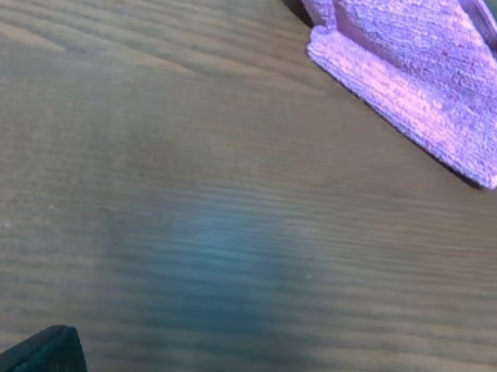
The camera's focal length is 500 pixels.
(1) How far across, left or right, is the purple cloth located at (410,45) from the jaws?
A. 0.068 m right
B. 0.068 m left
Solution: A
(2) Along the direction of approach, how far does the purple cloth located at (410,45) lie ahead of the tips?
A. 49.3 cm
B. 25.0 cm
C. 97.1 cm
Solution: B
